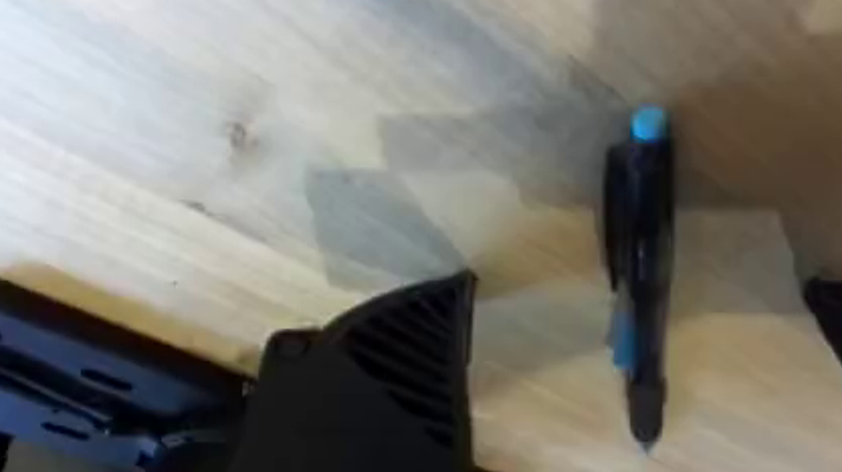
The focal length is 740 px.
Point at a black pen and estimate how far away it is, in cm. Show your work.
Position in the image: (641, 277)
Endpoints: (608, 277), (671, 277)
Size in pixels = 671 - 608 = 63 px
Actual size ≈ 1.6 cm
Distance = focal length * actual size / size in pixels = 740 * 1.6 / 63 = 18.8 cm
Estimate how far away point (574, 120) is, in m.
0.163
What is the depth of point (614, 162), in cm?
16.3
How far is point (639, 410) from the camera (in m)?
0.229
